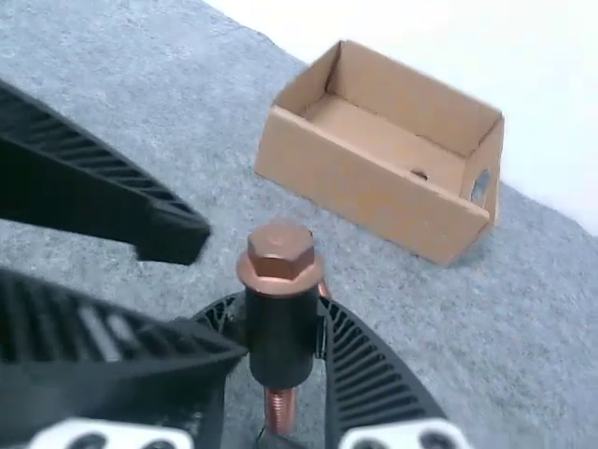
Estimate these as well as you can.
As for the copper-coloured hex-head bolt near <281, 266> and the box, the farther away is the box.
A string stretched from the copper-coloured hex-head bolt near <281, 266> to the box near <393, 150> would measure 38cm.
From the image, the width of the box is estimated at 20cm.
